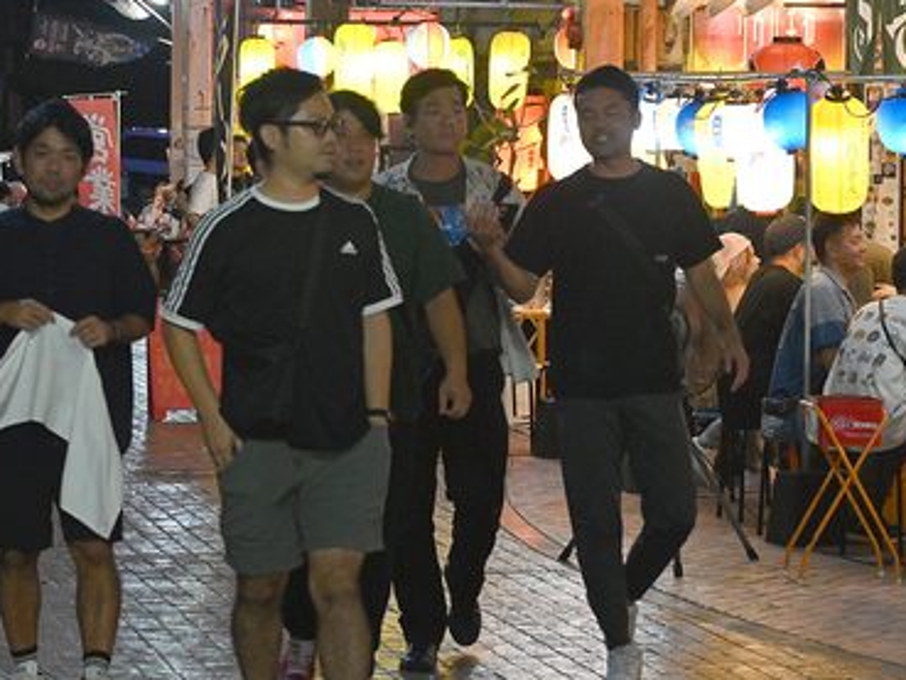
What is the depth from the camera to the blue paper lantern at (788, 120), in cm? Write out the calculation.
Edge pixels: (788, 87), (788, 153)
True size across the line of sight ≈ 38.8 cm
Apparent size = 153 - 87 = 66 px
Focal length ≈ 2930 px
Depth = focal length × true size / apparent size = 2930 × 38.8 / 66 = 1722.5 cm
